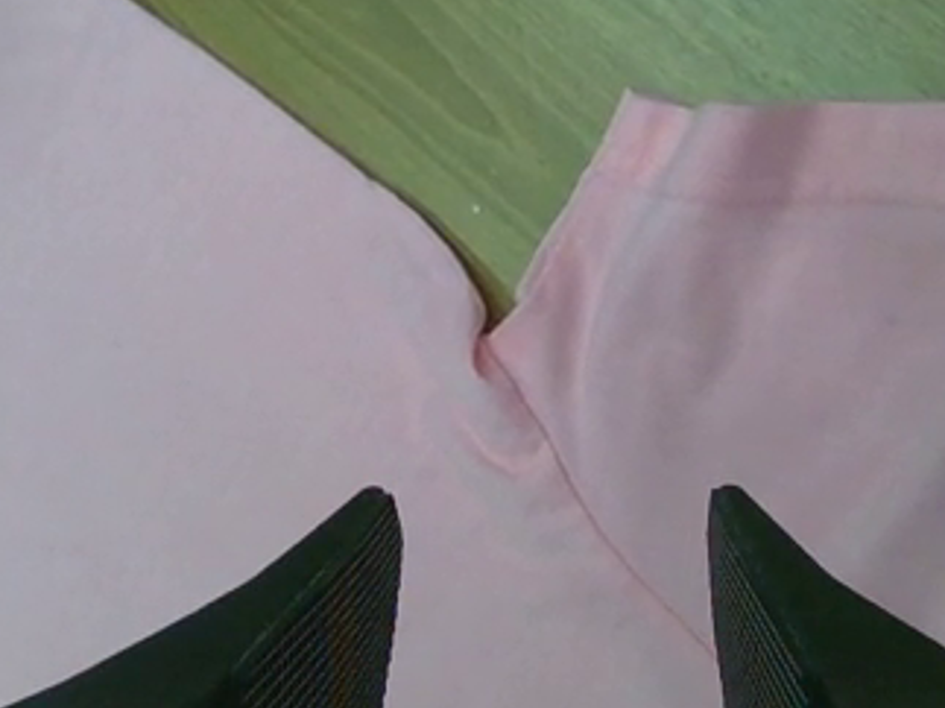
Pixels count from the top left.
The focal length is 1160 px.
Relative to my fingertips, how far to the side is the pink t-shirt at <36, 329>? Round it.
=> 0.17 m left
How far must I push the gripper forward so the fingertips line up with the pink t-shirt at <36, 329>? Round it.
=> Roughly 0.17 m
